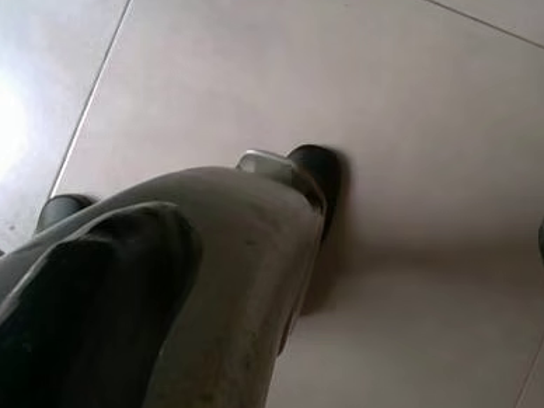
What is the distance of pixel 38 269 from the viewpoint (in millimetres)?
78

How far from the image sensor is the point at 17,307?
0.07m

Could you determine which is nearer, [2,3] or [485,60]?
[485,60]

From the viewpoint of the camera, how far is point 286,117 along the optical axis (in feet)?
2.10

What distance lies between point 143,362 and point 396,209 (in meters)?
0.56

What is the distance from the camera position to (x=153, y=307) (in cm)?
9.1

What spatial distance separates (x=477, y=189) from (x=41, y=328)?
60.3 cm

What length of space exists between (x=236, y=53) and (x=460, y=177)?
28.8 centimetres

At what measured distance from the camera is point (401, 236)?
630mm

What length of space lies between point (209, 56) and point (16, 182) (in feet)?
0.90

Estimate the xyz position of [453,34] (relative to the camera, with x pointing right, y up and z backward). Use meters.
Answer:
(0.203, 0.190, -0.608)

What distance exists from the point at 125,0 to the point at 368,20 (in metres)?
0.28

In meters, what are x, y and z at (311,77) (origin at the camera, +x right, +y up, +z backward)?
(0.045, 0.142, -0.631)

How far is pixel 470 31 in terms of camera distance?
605 mm

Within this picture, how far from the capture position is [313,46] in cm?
63.0

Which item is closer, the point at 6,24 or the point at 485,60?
the point at 485,60

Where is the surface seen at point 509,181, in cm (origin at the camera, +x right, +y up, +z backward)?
(26.4, 2.4, -60.7)

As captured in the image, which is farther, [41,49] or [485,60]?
[41,49]

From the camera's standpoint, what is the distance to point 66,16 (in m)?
0.67

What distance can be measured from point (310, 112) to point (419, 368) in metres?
0.32

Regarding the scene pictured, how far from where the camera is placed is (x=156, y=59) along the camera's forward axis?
0.66m
